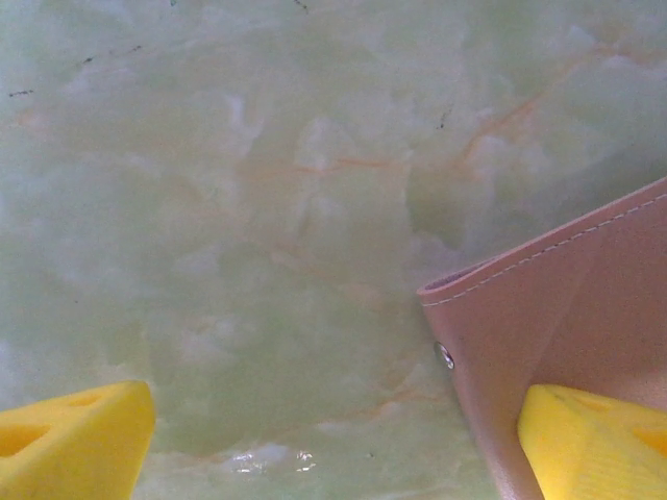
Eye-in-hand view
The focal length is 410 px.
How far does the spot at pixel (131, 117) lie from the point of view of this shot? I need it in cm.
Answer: Approx. 9.4 centimetres.
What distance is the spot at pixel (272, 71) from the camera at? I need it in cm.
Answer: Approx. 9.4 centimetres.
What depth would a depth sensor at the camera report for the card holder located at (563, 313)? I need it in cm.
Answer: Approx. 8.8 centimetres.
